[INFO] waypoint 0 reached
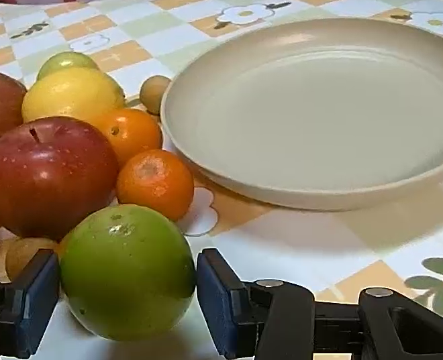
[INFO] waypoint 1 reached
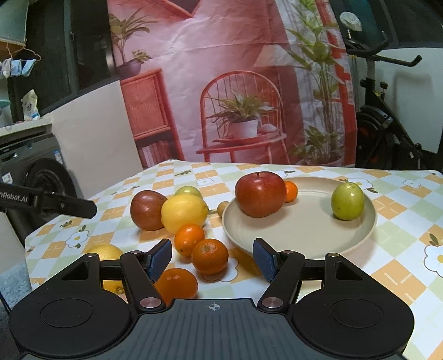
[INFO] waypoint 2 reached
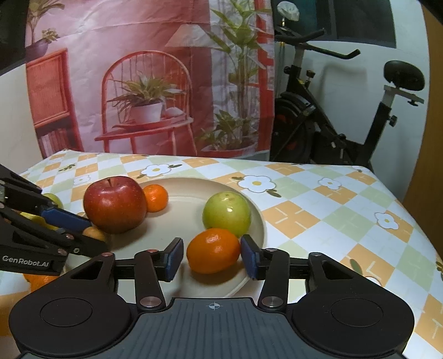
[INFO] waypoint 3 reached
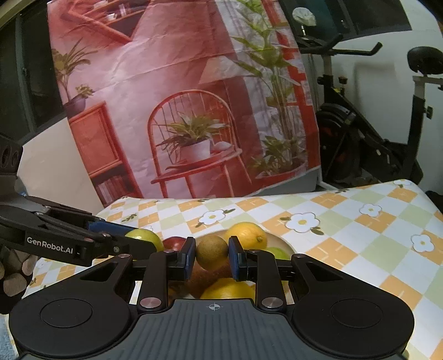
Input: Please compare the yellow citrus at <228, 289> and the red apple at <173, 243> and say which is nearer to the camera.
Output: It's the yellow citrus.
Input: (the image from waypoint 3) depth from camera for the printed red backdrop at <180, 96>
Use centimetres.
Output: Depth: 83.9 centimetres.
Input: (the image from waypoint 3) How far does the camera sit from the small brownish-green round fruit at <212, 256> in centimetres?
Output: 13.4 centimetres.
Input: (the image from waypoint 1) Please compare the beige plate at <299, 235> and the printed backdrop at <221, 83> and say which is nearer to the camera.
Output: It's the beige plate.
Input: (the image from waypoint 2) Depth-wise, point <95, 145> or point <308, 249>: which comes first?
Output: The closer one is point <308, 249>.
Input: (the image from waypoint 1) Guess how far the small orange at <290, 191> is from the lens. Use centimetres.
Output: Close to 28.9 centimetres.
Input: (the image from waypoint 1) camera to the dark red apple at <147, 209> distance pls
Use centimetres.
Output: 28.8 centimetres or so.
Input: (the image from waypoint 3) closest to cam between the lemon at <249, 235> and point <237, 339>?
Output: The nearer one is point <237, 339>.
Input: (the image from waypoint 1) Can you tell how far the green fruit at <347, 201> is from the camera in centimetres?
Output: The camera is 20.5 centimetres from the green fruit at <347, 201>.
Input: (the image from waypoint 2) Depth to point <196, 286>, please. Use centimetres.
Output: Estimated at 15.4 centimetres.
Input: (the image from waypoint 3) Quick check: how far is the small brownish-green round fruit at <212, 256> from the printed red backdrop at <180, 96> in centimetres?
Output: Approximately 86.0 centimetres.
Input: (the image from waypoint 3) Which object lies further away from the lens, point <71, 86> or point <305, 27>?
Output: Point <305, 27> sits farther back.
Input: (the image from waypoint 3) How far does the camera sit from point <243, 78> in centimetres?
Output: Maybe 87.5 centimetres.
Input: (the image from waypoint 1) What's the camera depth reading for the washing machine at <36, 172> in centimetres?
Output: Somewhere near 85.5 centimetres.
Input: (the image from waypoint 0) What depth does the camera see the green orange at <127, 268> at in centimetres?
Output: About 13.0 centimetres from the camera.
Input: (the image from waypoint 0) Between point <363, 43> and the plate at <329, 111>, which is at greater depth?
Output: It's point <363, 43>.
